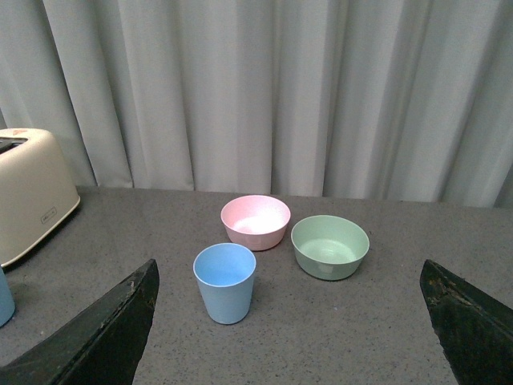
How far should the jaws open to grab the green bowl @ <330, 244> in centimetres? Use a full sentence.
Answer:
A grasp on the green bowl @ <330, 244> requires a jaw opening of about 11.2 centimeters.
Please estimate how far the green bowl @ <330, 244> lies from the cup @ <225, 266>. Give it in centimetres. Use a full sentence.
Answer:
In the real scene, the green bowl @ <330, 244> and the cup @ <225, 266> are separated by 19.8 centimeters, point to point.
Depth estimate for the cup @ <225, 266>, please. Give it in centimetres. Use a full sentence.
Answer:
The distance between the lens and the cup @ <225, 266> is 43.3 centimeters.
